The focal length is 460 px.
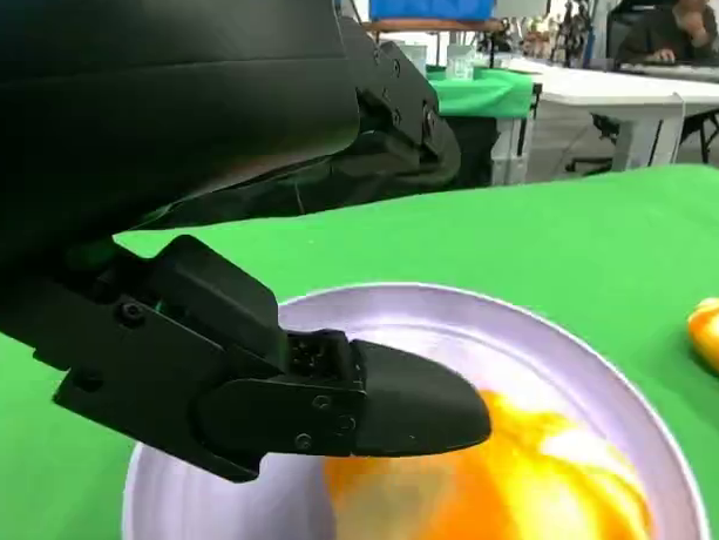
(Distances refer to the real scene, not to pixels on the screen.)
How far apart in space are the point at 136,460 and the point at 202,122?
0.145m

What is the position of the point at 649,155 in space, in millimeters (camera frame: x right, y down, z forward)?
(658, -261, 1026)

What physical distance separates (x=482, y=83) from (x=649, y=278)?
1.857 feet

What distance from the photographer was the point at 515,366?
23.0cm

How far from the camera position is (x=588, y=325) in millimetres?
283

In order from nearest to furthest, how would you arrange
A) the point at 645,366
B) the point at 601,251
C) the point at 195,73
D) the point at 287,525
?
the point at 195,73
the point at 287,525
the point at 645,366
the point at 601,251

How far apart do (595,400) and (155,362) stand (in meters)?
0.189

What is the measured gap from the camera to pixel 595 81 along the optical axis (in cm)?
113.2

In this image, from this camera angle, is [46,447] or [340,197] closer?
[46,447]

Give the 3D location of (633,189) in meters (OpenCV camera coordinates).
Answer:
(0.330, -0.097, 0.545)

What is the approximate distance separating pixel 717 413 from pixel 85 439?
0.295 meters

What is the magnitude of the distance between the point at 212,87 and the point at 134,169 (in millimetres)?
16

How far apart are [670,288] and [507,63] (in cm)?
82.3

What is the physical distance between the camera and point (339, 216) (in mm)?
477

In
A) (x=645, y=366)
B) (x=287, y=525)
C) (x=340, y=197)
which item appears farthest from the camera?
(x=340, y=197)

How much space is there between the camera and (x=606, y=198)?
51.4cm

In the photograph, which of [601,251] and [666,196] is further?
[666,196]

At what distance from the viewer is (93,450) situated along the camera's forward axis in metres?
0.206

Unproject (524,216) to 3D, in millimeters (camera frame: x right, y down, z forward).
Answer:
(168, -54, 467)

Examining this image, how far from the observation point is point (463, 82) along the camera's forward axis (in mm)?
792

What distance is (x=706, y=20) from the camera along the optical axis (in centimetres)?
221.8

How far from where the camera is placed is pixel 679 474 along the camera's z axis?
0.155m

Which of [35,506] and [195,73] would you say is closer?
[195,73]
